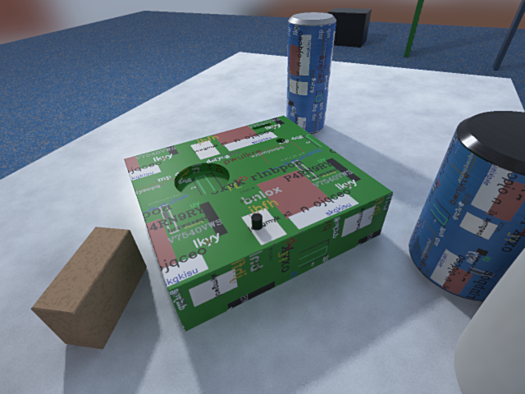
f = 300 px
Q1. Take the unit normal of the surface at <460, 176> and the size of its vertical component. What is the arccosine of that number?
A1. 90 degrees

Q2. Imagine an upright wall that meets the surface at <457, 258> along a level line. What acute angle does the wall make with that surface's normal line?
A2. 90 degrees

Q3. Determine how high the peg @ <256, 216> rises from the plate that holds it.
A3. 0.9 cm

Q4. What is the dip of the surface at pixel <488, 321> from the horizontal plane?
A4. 89 degrees

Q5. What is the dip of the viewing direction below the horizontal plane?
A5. 40 degrees

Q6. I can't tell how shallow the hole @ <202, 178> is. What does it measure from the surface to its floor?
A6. 0.9 cm

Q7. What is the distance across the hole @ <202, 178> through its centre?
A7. 4.6 cm

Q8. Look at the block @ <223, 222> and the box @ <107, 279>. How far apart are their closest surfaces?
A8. 1.1 cm

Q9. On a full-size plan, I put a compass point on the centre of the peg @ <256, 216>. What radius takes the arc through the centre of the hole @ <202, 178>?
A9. 7.5 cm

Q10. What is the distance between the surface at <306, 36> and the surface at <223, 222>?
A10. 23.3 cm

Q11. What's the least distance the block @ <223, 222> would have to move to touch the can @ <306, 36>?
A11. 4.6 cm

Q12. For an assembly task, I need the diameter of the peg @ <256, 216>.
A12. 0.8 cm

